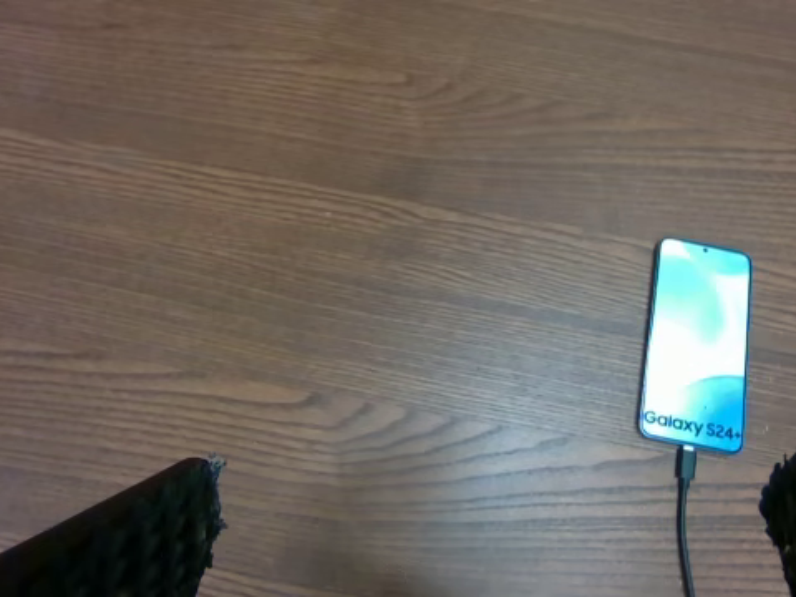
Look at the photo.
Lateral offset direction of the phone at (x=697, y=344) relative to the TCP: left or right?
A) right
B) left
A
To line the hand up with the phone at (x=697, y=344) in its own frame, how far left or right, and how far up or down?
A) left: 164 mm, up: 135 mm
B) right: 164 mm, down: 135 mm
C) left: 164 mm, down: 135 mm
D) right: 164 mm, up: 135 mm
B
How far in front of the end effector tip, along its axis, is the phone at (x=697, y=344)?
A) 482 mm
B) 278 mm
B
